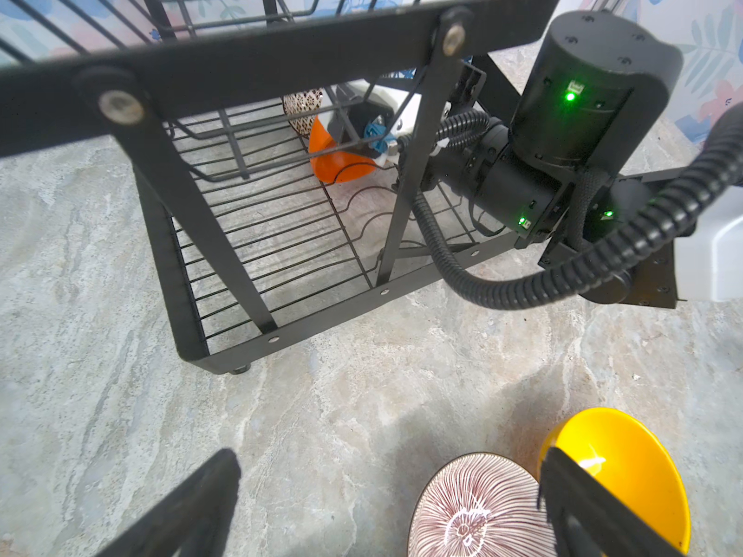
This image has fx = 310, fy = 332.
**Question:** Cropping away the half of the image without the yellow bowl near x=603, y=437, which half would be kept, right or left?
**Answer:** right

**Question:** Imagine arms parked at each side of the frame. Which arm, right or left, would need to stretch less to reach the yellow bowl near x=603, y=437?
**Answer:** right

